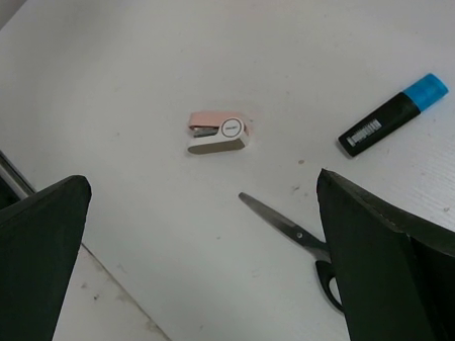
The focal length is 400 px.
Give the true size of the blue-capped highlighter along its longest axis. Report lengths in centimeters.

Roughly 10.7 centimetres

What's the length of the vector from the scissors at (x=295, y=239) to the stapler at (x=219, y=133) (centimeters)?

Roughly 12.5 centimetres

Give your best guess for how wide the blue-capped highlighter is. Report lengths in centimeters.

Roughly 2.6 centimetres

